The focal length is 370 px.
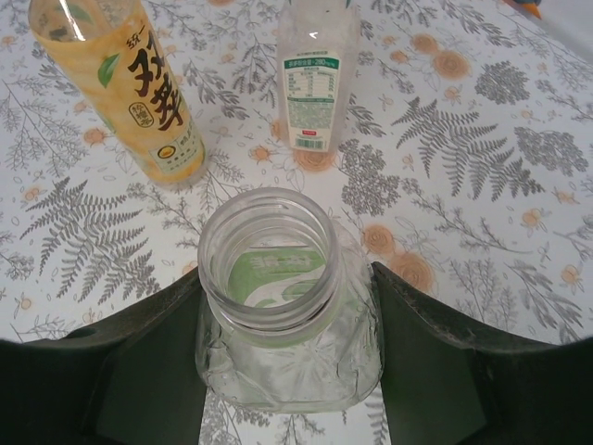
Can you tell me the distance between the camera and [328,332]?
0.107 metres

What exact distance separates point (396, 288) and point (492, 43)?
17.05 inches

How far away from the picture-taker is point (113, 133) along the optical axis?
10.76 inches

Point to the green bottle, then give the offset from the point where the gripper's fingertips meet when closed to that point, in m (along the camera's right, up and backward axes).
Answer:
(287, 371), offset (-0.001, -0.024, 0.046)

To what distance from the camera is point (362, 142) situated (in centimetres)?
37.1

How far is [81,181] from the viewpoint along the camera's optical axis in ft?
1.170

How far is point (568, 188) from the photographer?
0.349 metres

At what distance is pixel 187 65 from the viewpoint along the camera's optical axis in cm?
41.2

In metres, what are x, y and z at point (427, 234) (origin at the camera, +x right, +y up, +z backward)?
(0.118, -0.012, -0.332)

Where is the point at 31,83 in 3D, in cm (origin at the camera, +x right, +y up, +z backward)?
(-29.8, 15.3, -40.4)

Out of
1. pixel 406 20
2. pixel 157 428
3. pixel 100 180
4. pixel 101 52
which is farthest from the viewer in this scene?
pixel 406 20

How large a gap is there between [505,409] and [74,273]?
352 millimetres

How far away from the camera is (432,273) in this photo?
31.8 cm

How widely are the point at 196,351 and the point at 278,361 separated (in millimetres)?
27

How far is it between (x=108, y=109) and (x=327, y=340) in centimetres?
22.0

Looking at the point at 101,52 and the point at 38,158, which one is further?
the point at 38,158

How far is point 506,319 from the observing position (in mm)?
303

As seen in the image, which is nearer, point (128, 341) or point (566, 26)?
point (128, 341)
